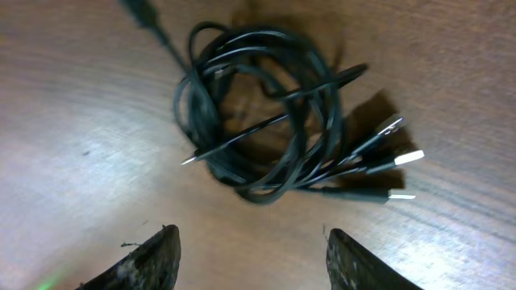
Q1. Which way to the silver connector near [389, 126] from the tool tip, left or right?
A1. Right, that's it.

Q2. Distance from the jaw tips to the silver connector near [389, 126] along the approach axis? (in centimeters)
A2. Close to 6.5 cm.

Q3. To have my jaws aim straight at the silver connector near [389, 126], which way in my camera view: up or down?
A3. Should be up.

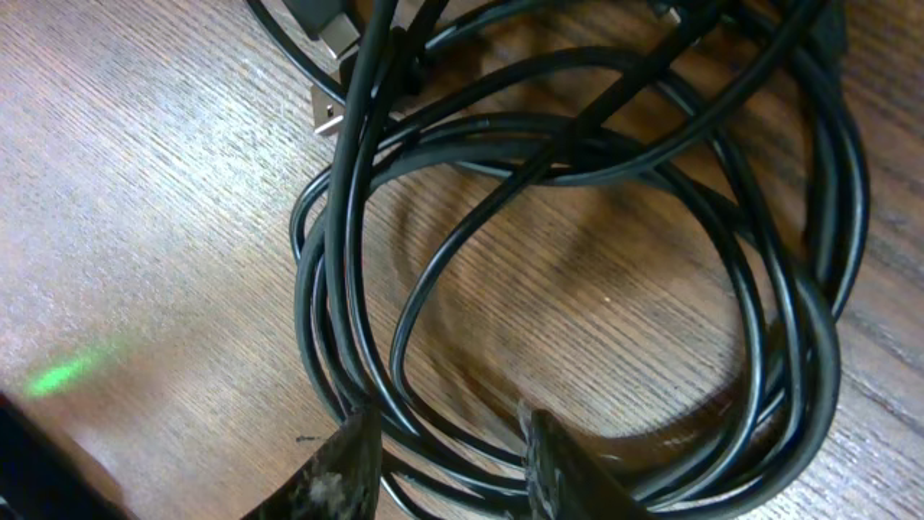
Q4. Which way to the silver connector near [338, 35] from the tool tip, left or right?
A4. Left, that's it.

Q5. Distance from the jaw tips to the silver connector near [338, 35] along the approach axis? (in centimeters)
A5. Close to 4.4 cm.

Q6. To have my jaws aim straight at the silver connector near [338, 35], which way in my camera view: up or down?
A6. Should be up.

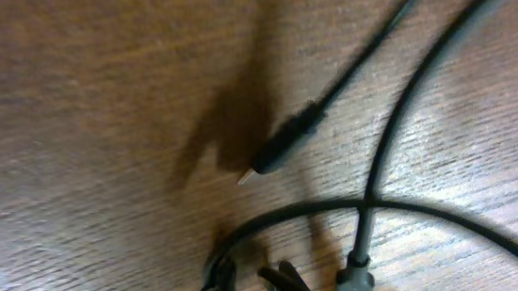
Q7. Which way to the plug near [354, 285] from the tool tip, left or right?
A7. Right, that's it.

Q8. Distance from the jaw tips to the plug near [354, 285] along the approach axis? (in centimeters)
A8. Close to 0.8 cm.

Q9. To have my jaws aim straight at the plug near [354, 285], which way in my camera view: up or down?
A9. Should be down.

